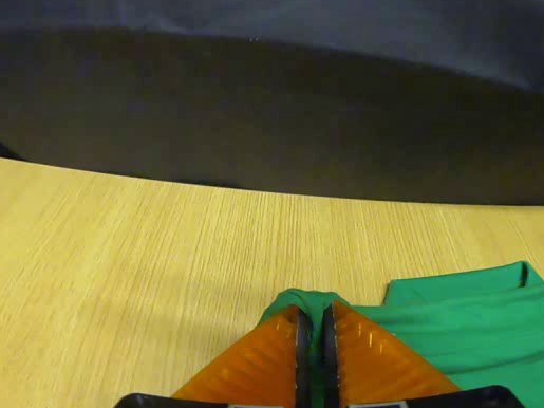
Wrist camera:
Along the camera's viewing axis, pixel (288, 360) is 9.2 cm out.
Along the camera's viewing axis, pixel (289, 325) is 12.0 cm out.
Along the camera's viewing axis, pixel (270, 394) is 7.5 cm out.
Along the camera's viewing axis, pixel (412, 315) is 18.6 cm out.
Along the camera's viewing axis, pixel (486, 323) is 17.6 cm out.
